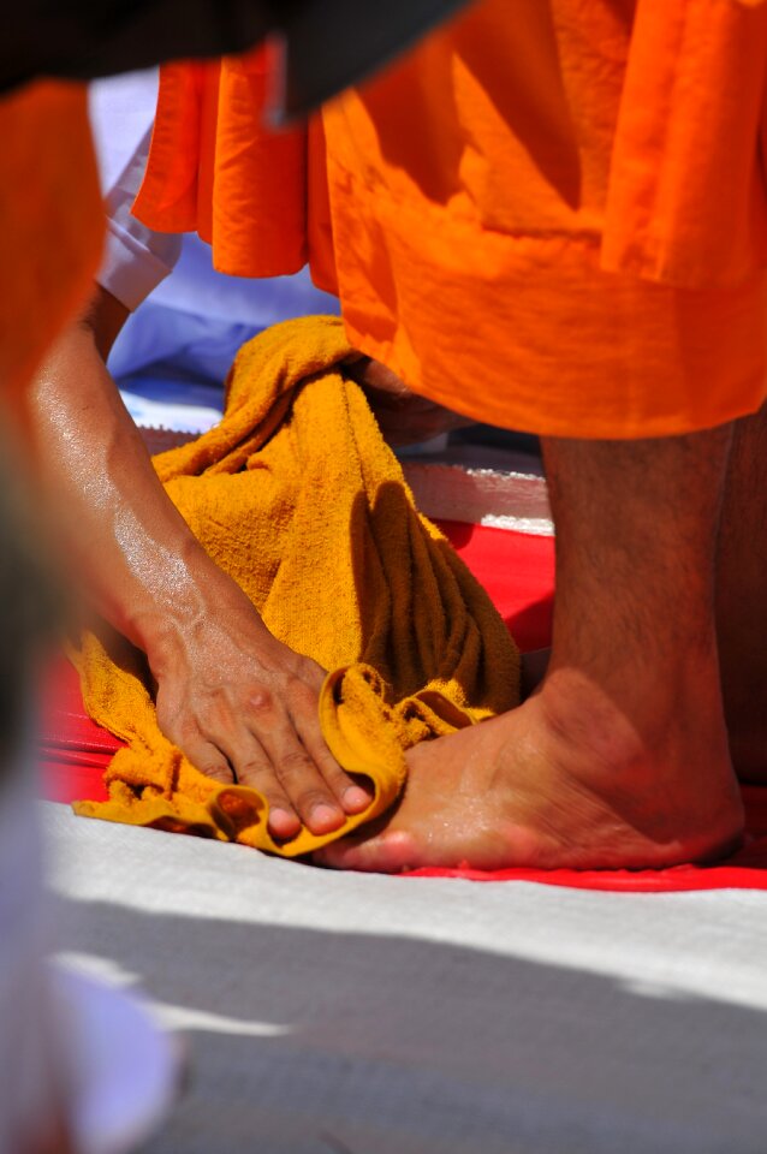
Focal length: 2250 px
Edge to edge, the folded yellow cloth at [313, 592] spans 0.31 meters.
